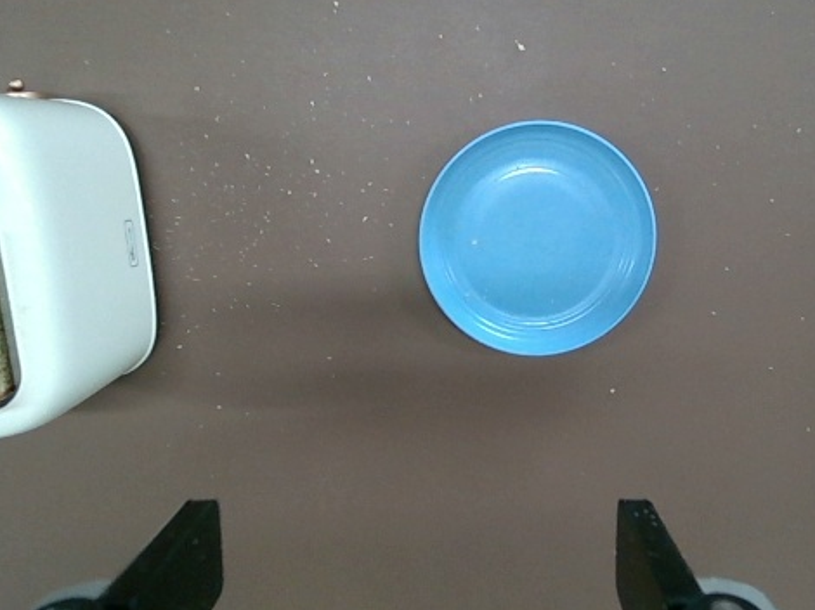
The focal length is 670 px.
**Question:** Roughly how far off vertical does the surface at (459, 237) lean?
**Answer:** approx. 83 deg

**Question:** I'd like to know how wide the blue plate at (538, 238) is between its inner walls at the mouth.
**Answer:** approx. 185 mm

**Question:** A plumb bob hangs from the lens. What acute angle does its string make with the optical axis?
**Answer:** approx. 14 deg

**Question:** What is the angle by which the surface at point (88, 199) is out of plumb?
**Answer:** approx. 0 deg

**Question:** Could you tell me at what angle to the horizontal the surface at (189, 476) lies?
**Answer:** approx. 0 deg

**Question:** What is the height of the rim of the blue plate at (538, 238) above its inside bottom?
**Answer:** approx. 16 mm

